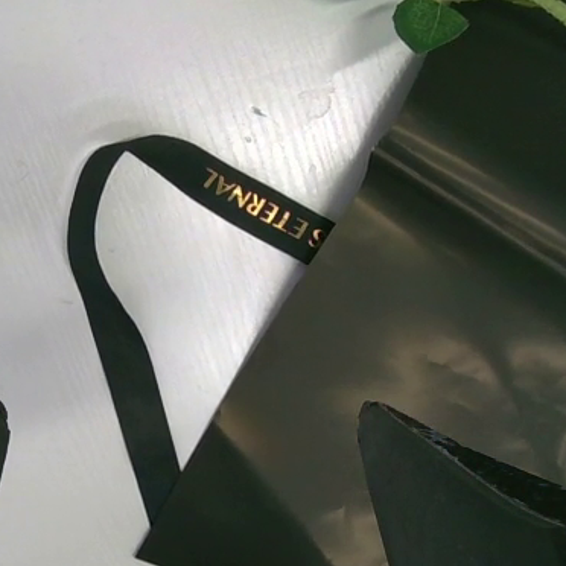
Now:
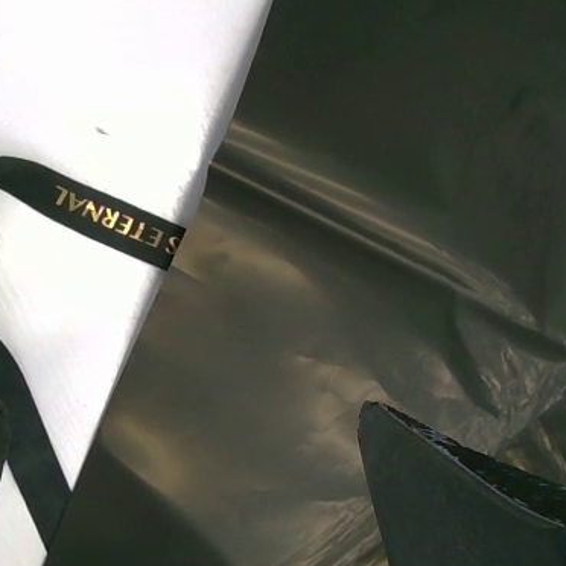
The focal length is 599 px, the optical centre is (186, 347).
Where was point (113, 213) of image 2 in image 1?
[259, 200]
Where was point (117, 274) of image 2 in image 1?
[256, 263]
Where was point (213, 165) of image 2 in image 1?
[376, 151]
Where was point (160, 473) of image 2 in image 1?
[271, 465]
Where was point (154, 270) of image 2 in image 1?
[294, 262]
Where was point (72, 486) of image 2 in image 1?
[183, 465]
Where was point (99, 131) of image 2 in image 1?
[256, 112]
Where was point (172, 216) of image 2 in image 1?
[320, 208]
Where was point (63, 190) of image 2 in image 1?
[212, 173]
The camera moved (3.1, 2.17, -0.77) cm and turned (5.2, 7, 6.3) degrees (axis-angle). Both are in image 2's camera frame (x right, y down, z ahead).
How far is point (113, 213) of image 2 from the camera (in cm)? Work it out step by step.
Match in image 1: (259, 200)
Lens distortion: small
Without the rotation = (259, 200) rotated by (-5.2, -7, -6.3) degrees = (172, 254)
Parallax in x = 172 - 113 = 59 px
Pixels from centre = 172 - 186 = -14 px
Depth = (focal length × move right - pixels from centre × move ahead) / parallax = (599 × 3.1 - (-14) × (-0.77)) / 59 = (1856.9 - 10.78) / 59 = 1846.12 / 59 = 31.3 cm
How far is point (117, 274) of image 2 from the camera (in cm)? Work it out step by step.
Match in image 1: (256, 263)
Lens distortion: small
Without the rotation = (256, 263) rotated by (-5.2, -7, -6.3) degrees = (176, 315)
Parallax in x = 176 - 117 = 59 px
Pixels from centre = 176 - 186 = -10 px
Depth = (focal length × move right - pixels from centre × move ahead) / parallax = (599 × 3.1 - (-10) × (-0.77)) / 59 = (1856.9 - 7.7) / 59 = 1849.2 / 59 = 31.3 cm
